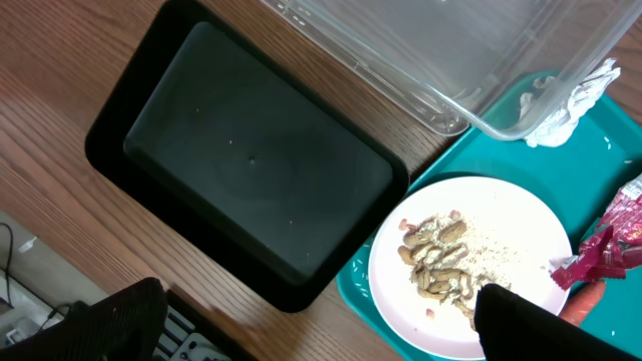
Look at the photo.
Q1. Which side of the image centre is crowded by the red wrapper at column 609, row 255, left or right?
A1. right

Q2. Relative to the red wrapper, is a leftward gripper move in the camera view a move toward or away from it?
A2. away from

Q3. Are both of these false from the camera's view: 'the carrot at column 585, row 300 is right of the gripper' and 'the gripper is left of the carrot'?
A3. no

